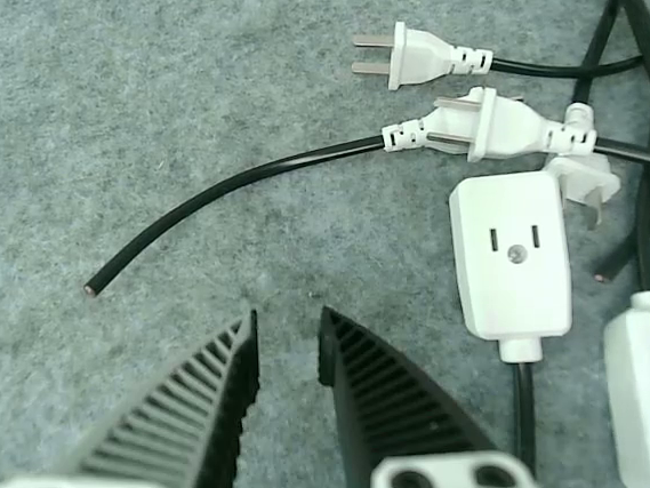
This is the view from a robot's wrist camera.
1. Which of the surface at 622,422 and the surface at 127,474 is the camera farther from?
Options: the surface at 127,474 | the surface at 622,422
the surface at 622,422
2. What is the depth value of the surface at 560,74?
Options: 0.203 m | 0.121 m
0.203 m
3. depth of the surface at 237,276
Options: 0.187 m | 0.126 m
0.187 m
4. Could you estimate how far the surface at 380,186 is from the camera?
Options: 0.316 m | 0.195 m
0.195 m
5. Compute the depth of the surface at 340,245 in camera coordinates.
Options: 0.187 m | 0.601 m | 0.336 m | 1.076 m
0.187 m
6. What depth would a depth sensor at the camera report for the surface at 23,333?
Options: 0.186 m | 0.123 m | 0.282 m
0.186 m
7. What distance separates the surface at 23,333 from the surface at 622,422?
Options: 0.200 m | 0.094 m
0.200 m
